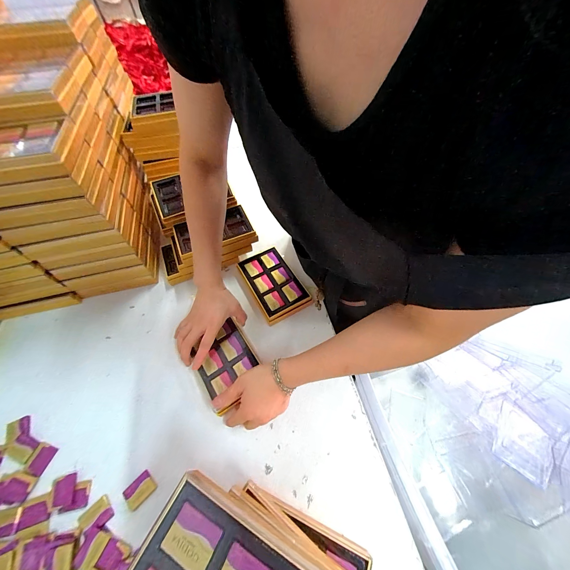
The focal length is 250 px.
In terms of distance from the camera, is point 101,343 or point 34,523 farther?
point 101,343

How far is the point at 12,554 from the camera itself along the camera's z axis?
0.334 metres

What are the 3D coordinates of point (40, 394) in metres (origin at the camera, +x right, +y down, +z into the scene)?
(-0.457, 0.204, 0.464)

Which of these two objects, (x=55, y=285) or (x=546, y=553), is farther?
(x=546, y=553)

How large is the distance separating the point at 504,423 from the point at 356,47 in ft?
3.333

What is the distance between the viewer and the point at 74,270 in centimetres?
50.8

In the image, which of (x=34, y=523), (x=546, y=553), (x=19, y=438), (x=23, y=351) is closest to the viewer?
(x=34, y=523)

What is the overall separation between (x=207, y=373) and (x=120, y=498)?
0.210 m

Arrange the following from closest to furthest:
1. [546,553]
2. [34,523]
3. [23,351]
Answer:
[34,523]
[23,351]
[546,553]

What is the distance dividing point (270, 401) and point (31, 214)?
47.6 cm

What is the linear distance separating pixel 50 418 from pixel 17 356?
0.168 metres

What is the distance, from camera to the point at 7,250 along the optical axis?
42.9 centimetres

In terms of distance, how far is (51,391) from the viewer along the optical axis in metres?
0.465

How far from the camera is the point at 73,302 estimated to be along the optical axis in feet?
1.838

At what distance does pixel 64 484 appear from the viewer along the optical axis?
385mm

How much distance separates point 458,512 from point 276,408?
67.2 cm

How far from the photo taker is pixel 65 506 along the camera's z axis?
0.373 m

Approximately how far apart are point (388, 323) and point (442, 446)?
2.254ft

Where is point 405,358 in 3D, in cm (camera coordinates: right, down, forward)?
(13.9, 8.5, 28.7)

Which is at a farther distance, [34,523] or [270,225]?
[270,225]

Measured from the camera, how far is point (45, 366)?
0.491m

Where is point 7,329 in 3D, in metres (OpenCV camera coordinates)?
(-0.603, 0.097, 0.541)

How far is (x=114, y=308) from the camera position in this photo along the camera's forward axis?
0.559m
